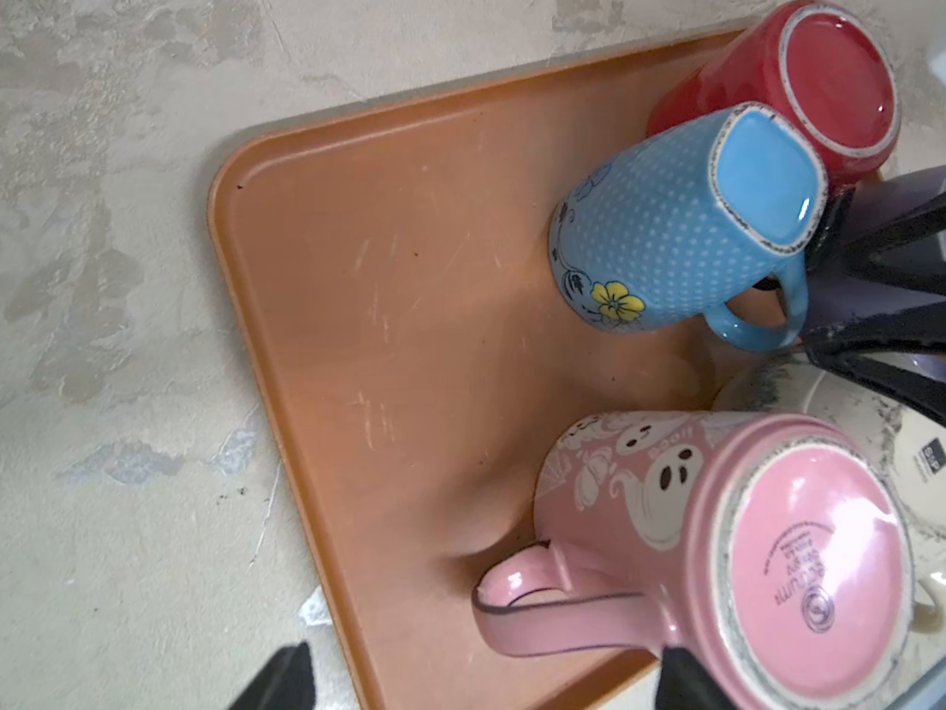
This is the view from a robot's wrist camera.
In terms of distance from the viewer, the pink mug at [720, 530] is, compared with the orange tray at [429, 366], closer.
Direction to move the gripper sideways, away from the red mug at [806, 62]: left.
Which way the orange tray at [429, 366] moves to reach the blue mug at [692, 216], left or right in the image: right.
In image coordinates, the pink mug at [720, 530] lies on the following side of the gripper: right.
